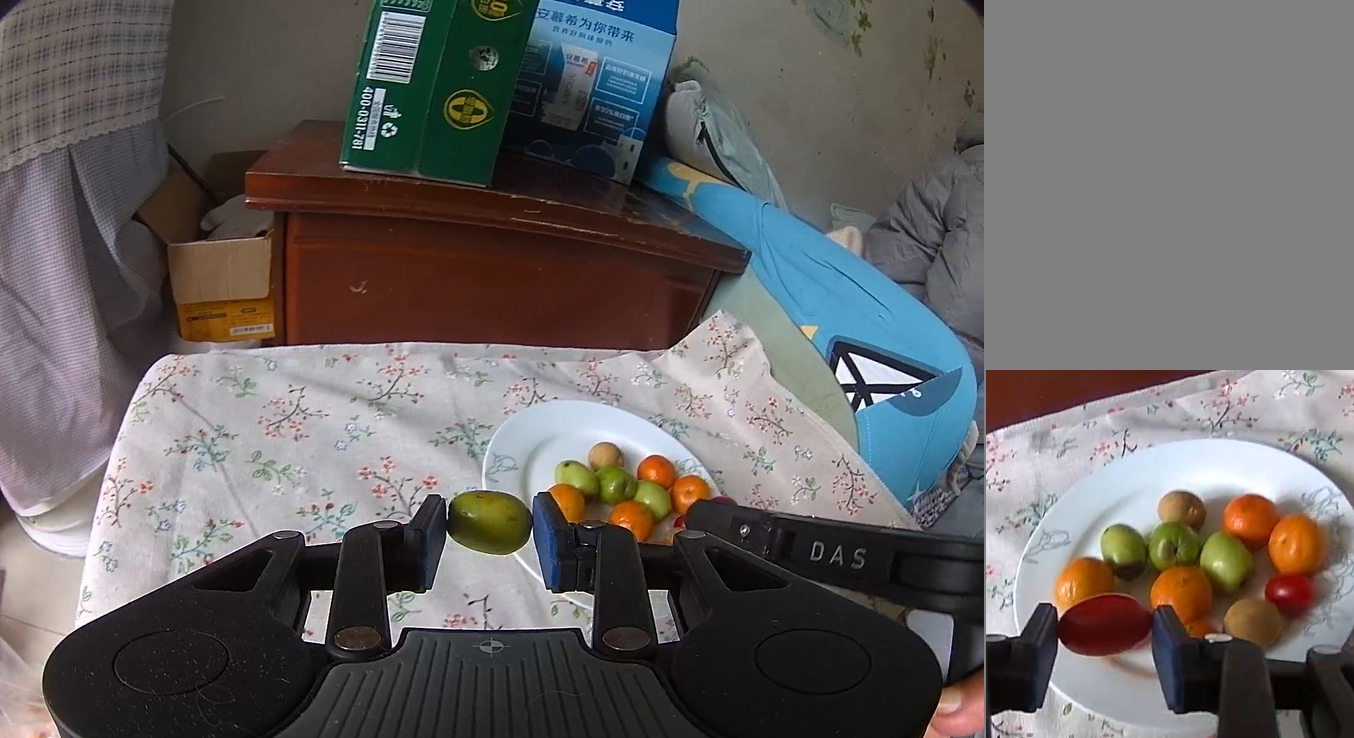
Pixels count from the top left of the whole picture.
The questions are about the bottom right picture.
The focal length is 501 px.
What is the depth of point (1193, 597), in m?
0.242
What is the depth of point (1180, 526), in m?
0.272
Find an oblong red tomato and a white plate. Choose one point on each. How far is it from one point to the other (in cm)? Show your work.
Oblong red tomato: pixel (1106, 625), depth: about 13.6 cm
White plate: pixel (1244, 464), depth: about 32.0 cm
Gap in the image plane: about 10.9 cm
Depth gap = 32.0 - 13.6 = 18.4 cm
Straight-line distance = sqrt(gap in the image plane^2 + depth gap^2) = sqrt(10.9^2 + 18.4^2) = 21.4 cm
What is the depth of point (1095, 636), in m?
0.135
